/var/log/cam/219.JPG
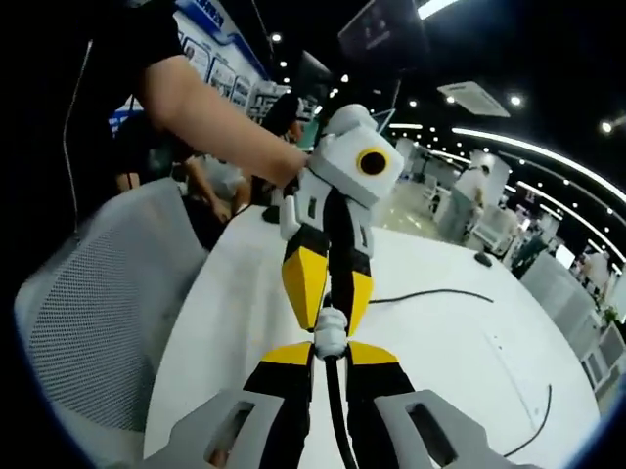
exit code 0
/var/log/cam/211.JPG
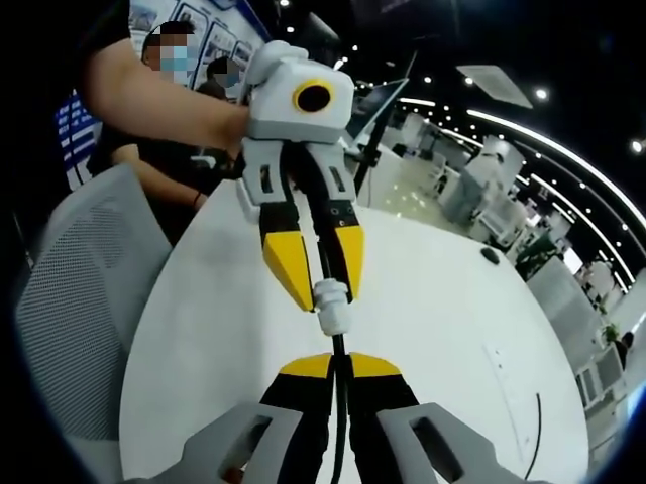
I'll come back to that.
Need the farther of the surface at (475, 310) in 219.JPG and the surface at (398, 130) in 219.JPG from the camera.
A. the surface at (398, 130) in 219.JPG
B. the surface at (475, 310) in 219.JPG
A
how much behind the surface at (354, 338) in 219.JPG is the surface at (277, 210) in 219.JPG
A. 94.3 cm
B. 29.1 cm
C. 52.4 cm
B
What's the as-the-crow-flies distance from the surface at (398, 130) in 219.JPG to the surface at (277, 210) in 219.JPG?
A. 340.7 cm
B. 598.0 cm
B
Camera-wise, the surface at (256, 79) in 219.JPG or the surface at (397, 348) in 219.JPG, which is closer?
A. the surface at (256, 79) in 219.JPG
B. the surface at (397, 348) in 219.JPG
B
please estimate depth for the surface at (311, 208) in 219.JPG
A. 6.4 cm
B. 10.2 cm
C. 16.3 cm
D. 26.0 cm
C
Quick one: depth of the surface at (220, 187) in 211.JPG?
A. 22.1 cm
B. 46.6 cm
B
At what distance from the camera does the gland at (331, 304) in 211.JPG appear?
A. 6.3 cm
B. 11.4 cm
B
